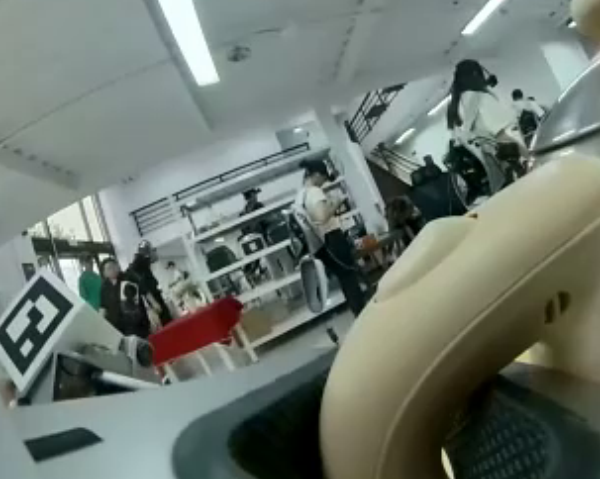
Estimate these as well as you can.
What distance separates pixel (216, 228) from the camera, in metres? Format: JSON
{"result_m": 3.59}
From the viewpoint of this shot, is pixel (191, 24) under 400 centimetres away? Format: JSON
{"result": true}
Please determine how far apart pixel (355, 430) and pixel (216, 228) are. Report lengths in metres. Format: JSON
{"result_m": 3.65}
